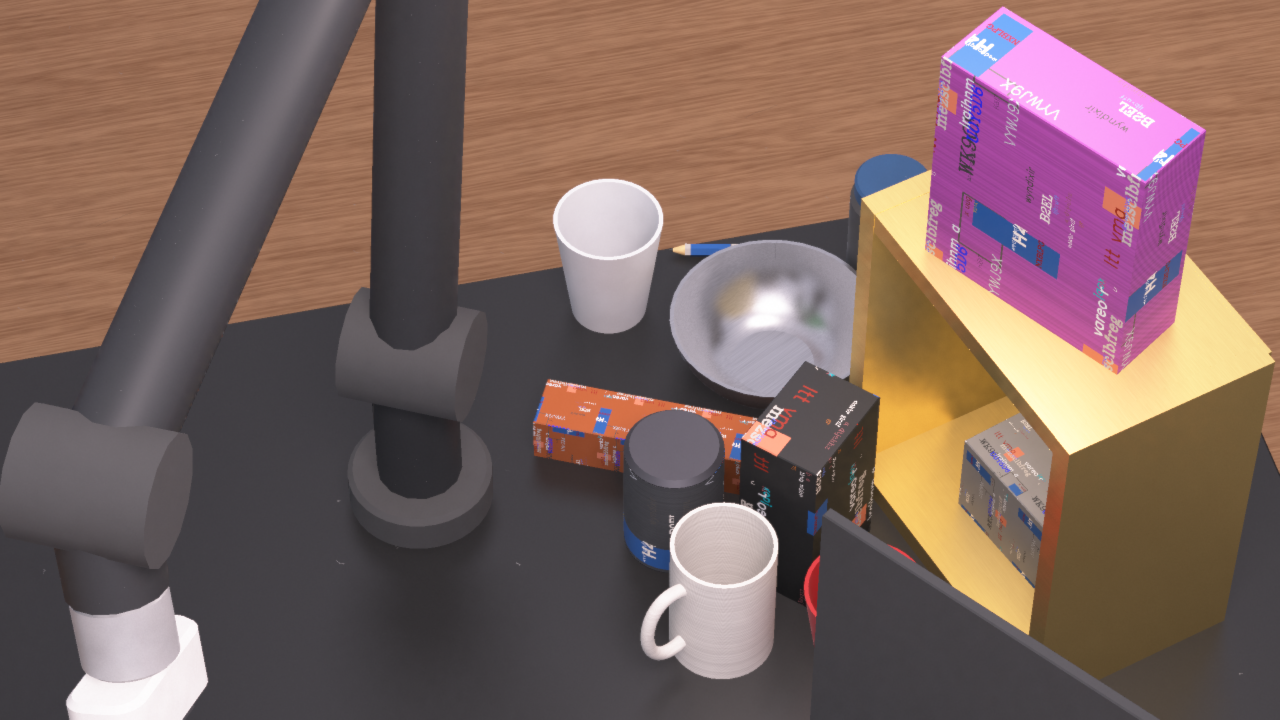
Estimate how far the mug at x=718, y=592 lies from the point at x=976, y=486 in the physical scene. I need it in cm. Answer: Best guess: 24 centimeters.
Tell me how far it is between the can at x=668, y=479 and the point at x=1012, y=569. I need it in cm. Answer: Straight line: 27 centimeters.
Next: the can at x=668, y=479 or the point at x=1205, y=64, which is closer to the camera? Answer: It's the can at x=668, y=479.
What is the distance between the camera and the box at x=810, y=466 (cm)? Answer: Roughly 270 centimeters.
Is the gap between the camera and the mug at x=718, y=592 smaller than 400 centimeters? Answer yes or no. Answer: yes
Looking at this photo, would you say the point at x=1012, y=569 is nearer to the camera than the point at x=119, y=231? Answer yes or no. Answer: yes
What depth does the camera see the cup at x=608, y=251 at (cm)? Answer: Approximately 301 centimeters.
